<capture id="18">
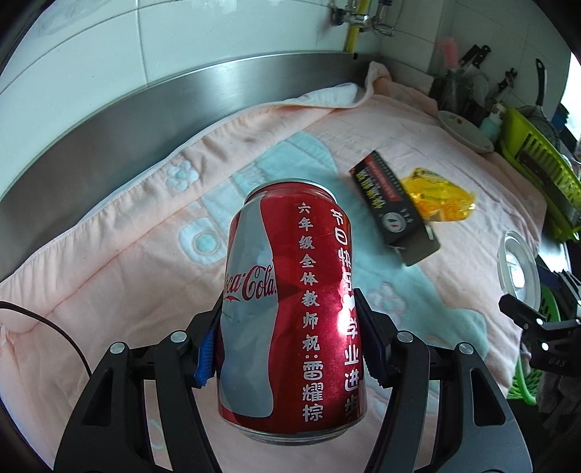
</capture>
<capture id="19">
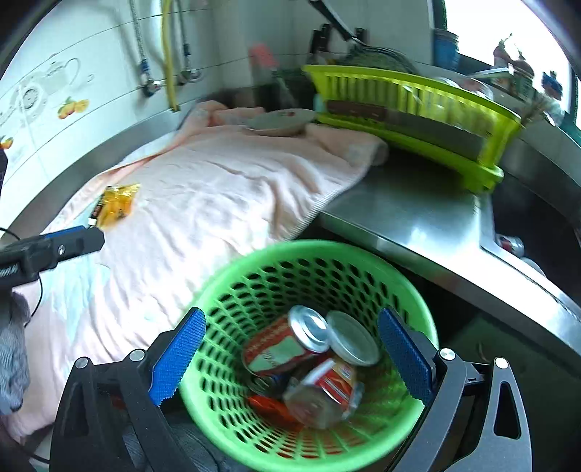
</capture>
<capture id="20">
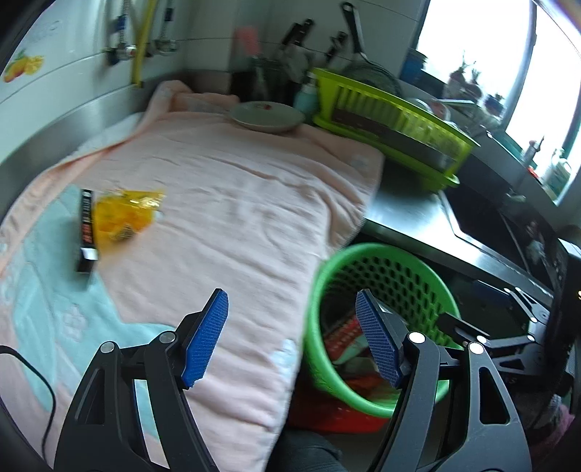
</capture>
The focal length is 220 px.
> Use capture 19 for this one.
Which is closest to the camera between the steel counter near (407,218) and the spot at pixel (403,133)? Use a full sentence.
Measured from the camera, the closer of the steel counter near (407,218) and the spot at pixel (403,133) is the steel counter near (407,218).
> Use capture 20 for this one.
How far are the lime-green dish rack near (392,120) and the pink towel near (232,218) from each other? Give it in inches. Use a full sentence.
A straight line from the lime-green dish rack near (392,120) to the pink towel near (232,218) would be 15.3 inches long.
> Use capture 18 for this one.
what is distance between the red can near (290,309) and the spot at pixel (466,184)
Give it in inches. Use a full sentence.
The segment joining the red can near (290,309) and the spot at pixel (466,184) has a length of 15.3 inches.
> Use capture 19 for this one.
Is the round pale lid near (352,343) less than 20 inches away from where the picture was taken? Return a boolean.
True
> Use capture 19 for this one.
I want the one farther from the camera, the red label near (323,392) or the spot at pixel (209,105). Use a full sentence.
Of the two, the red label near (323,392) and the spot at pixel (209,105), the farther is the spot at pixel (209,105).
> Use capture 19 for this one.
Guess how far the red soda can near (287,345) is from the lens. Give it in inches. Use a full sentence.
In camera coordinates, the red soda can near (287,345) has a depth of 9.7 inches.
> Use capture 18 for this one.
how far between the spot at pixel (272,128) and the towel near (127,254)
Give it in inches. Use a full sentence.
Going straight from the spot at pixel (272,128) to the towel near (127,254) covers 9.7 inches.
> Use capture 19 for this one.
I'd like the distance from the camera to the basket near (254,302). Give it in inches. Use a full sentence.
The z-distance from the camera to the basket near (254,302) is 12.2 inches.
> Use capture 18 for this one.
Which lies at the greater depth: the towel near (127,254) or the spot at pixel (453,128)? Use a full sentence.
Of the towel near (127,254) and the spot at pixel (453,128), the one with the larger depth is the spot at pixel (453,128).
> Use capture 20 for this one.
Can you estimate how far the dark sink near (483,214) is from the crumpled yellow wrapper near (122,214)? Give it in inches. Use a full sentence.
Measured in 3D, the distance from the crumpled yellow wrapper near (122,214) to the dark sink near (483,214) is 36.5 inches.
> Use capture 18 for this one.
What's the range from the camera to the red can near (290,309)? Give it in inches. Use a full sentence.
The camera sees the red can near (290,309) at a depth of 2.8 inches.
